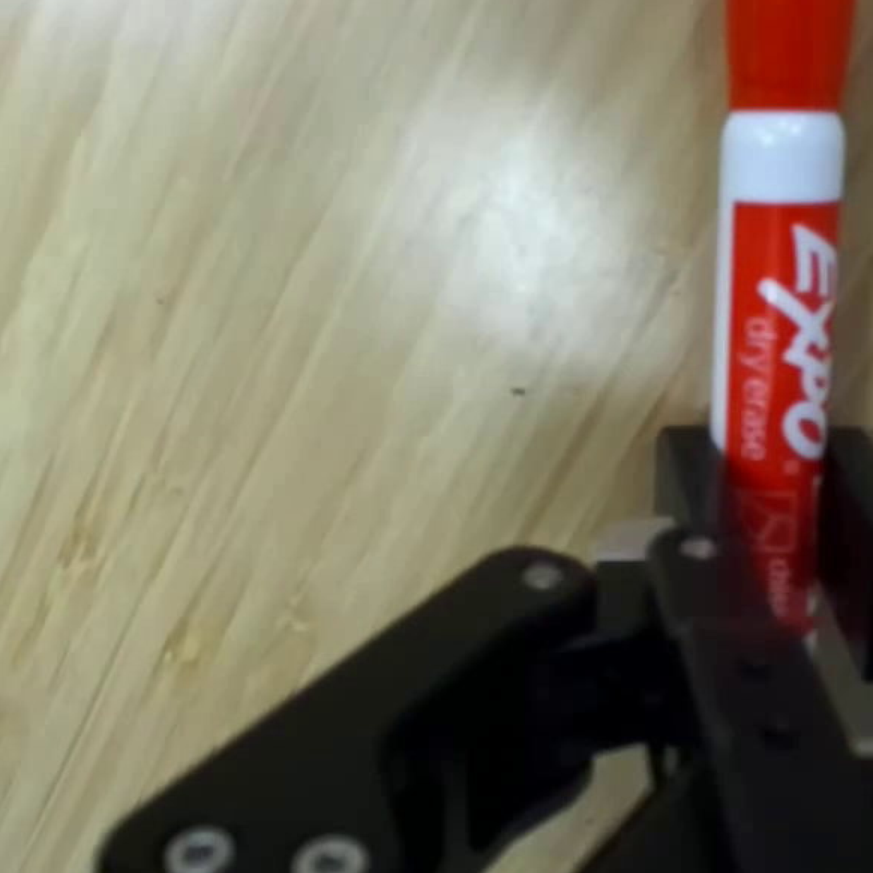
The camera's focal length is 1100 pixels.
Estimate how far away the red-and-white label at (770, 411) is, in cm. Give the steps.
True size ~ 1.4 cm
Edges: (724, 410), (826, 413)
Size in pixels = sqrt((826 - 724)**2 + (413 - 410)**2) = 102 px
Depth = focal length * true size / size in pixels = 1100 * 1.4 / 102 = 15.1 cm
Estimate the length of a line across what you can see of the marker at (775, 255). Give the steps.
True size ~ 1.6 cm
Edges: (717, 252), (835, 260)
Size in pixels = sqrt((835 - 717)**2 + (260 - 252)**2) = 118 px
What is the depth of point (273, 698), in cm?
19.2
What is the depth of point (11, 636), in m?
0.195
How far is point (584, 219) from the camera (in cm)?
16.6
